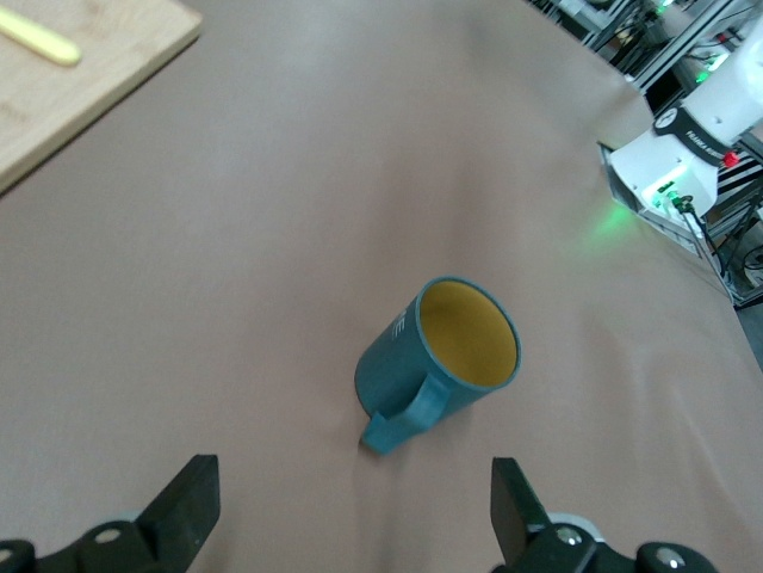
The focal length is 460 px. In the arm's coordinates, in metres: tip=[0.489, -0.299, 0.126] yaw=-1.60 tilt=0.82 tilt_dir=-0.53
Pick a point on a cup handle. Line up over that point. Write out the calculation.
Cup handle: pixel (385, 435)
Spot straight below the gripper: (260, 522)
Gap right in the image ≈ 0.065 m
Gap up in the image ≈ 0.050 m
Image right, in the arm's axes = (cos(yaw), sin(yaw)) = (cos(-1.60), sin(-1.60)) = (-0.029, -1.000)
Image up, in the arm's axes = (-sin(yaw), cos(yaw)) = (1.000, -0.029)
Move = gap right · image right + gap up · image up = 0.065 · (-0.029, -1.000) + 0.050 · (1.000, -0.029) = (0.048, -0.066) m
New position = tip + move = (0.489, -0.299) + (0.048, -0.066) = (0.537, -0.365) m
Distance to move = √(0.048² + (-0.066)²) = 0.082 m
Lined up before moving (within 0.02 m)? 0.082 ≥ 0.02, so no
